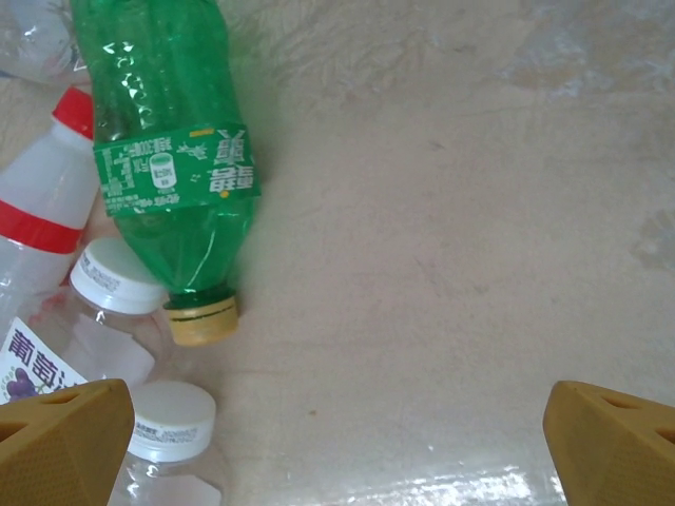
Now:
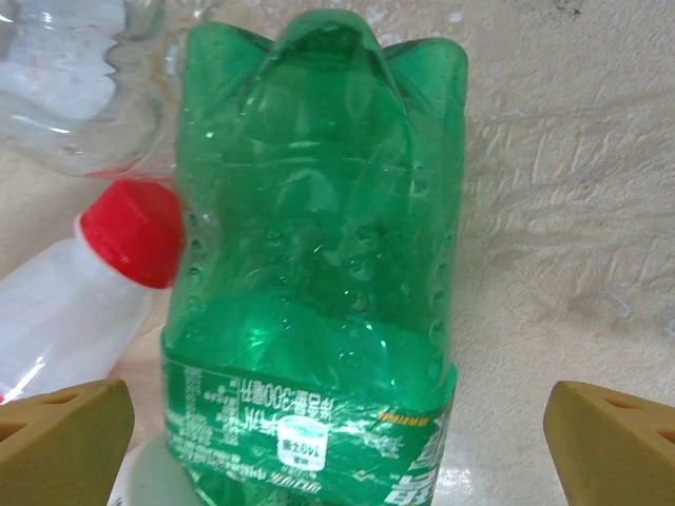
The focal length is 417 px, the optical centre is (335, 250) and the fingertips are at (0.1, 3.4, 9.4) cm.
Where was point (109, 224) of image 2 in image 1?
[71, 109]
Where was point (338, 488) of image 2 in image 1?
[186, 193]
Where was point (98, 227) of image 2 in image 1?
[66, 112]
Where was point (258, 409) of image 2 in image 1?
[139, 158]
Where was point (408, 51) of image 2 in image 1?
out of view
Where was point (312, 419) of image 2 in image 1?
[163, 152]
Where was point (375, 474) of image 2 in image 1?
[200, 174]
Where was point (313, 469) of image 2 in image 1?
[172, 185]
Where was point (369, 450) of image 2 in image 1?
[192, 158]
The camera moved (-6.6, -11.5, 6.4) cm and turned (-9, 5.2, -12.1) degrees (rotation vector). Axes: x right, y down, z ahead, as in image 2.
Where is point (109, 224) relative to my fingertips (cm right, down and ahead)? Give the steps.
In image 1: (71, 109)
Lens distortion: small
With the camera's turn undone = (71, 109) rotated by (9, -5.2, 12.1) degrees = (38, -47)
Parallax in y = -47 - 224 = -271 px
Pixels from centre = -47 - 250 = -297 px
Depth = (focal length × move down - pixels from centre × move ahead) / parallax = (417 × (-11.5) - (-297) × 6.4) / (-271) = (-4795.5 - (-1900.8)) / (-271) = -2894.7 / (-271) = 10.7 cm
Right of the camera = (x - centre x) × depth / focal length = (109 - 335) × 10.7 / 417 = -5.8 cm
Down from the camera = (y - centre y) × depth / focal length = (224 - 250) × 10.7 / 417 = -0.7 cm
Offset = (right, down, depth) - fingertips = (-5.8, -0.7, 10.7) - (0.1, 3.4, 9.4) = (-5.9, -4.1, 1.3) cm
Between the fingers? no
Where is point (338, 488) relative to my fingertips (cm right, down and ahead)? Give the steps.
In image 1: (186, 193)
Lens distortion: small
With the camera's turn undone = (186, 193) rotated by (9, -5.2, 12.1) degrees = (159, 84)
Parallax in y = 84 - 488 = -404 px
Pixels from centre = 84 - 250 = -166 px
Depth = (focal length × move down - pixels from centre × move ahead) / parallax = (417 × (-11.5) - (-166) × 6.4) / (-404) = (-4795.5 - (-1062.4)) / (-404) = -3733.1 / (-404) = 9.2 cm
Right of the camera = (x - centre x) × depth / focal length = (338 - 335) × 9.2 / 417 = 0.1 cm
Down from the camera = (y - centre y) × depth / focal length = (488 - 250) × 9.2 / 417 = 5.3 cm
Offset = (right, down, depth) - fingertips = (0.1, 5.3, 9.2) - (0.1, 3.4, 9.4) = (0.0, 1.9, -0.2) cm
Between the fingers? maybe
